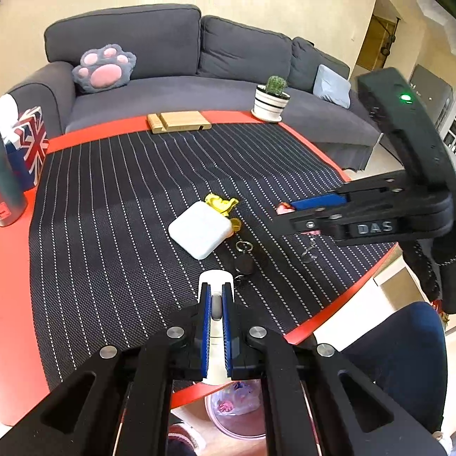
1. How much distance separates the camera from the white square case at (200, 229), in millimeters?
It's 237 mm away.
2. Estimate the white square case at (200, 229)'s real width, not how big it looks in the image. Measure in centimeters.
Looks like 5.8 cm.
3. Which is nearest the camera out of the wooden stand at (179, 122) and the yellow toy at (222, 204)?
The yellow toy sits closer.
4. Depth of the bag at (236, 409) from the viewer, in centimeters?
46.0 cm or so.
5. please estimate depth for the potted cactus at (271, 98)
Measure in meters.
Somewhere near 0.457 m.
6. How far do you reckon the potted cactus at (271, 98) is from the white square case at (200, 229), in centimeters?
Roughly 44.2 cm in a straight line.
